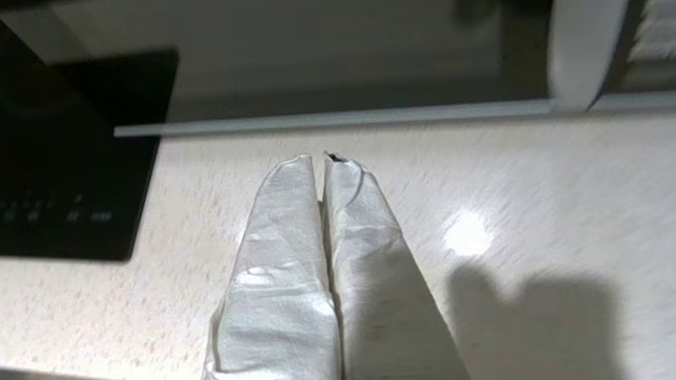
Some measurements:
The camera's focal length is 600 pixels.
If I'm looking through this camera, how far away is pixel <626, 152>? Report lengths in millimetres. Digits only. 434
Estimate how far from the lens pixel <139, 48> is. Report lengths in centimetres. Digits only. 40.6
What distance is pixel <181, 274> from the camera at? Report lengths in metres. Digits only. 0.474
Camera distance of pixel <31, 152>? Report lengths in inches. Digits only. 22.6
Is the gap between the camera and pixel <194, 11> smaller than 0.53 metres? yes
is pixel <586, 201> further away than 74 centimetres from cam no
